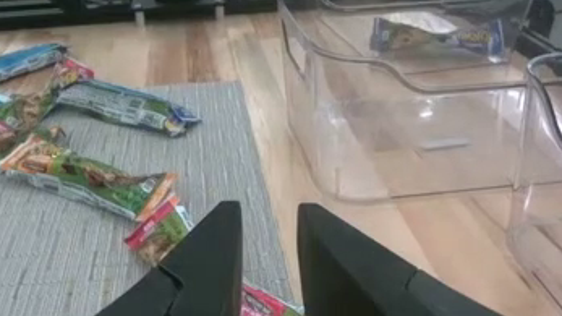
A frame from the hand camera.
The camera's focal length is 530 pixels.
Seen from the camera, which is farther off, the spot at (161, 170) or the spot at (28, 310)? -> spot at (161, 170)
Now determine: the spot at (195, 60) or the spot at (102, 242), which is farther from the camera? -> spot at (195, 60)
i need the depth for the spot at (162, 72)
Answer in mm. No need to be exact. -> 550
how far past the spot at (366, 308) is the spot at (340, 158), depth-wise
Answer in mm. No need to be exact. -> 307
